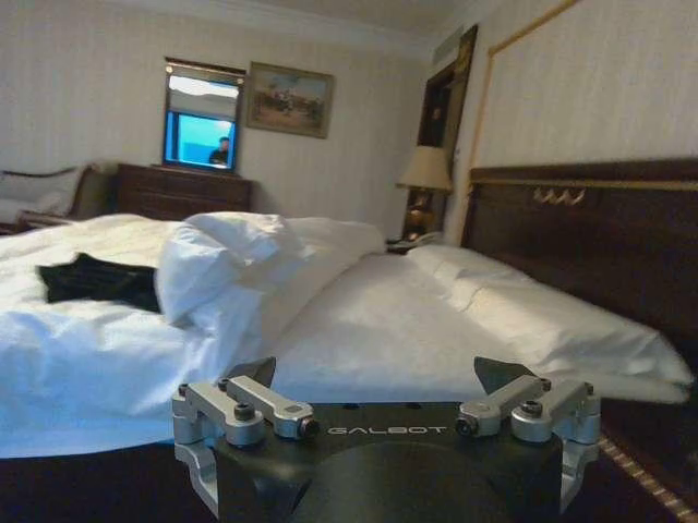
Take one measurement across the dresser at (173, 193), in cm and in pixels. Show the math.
Actual span ≈ 112.5 cm
Edges: (117, 189), (251, 200)
Span in pixels = √((251 - 117)² + (200 - 189)²) = 134 px
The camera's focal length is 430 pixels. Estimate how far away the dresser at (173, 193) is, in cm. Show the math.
Distance from the camera = focal length · actual span / span in pixels = 430 · 112.5 / 134 = 361.0 cm
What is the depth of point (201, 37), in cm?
394.1
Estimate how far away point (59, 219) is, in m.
2.397
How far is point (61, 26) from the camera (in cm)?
378.1
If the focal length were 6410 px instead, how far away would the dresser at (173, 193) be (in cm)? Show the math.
Distance from the camera = focal length · actual span / span in pixels = 6410 · 112.5 / 134 = 5381.5 cm
